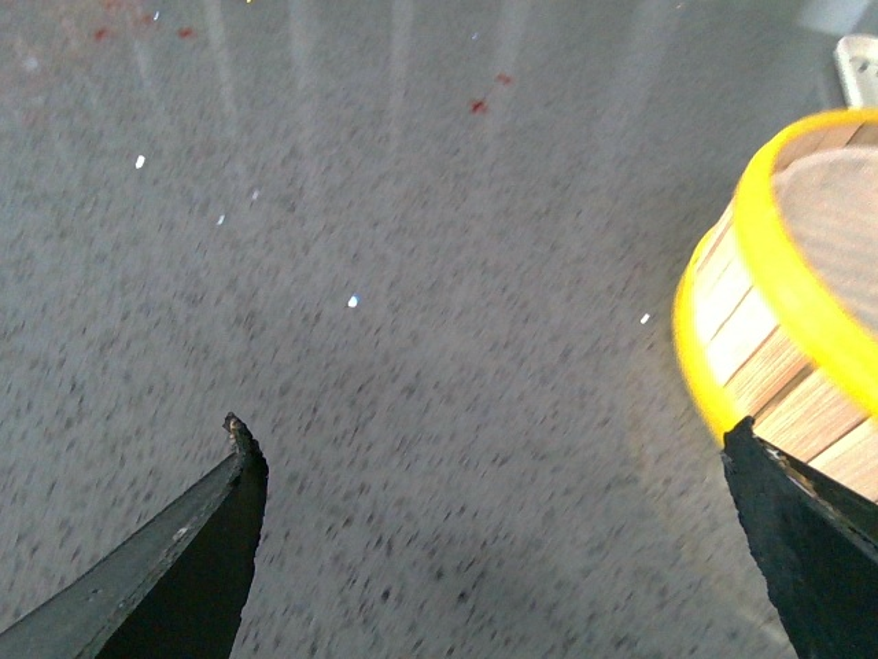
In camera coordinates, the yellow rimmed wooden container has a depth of 17 cm.
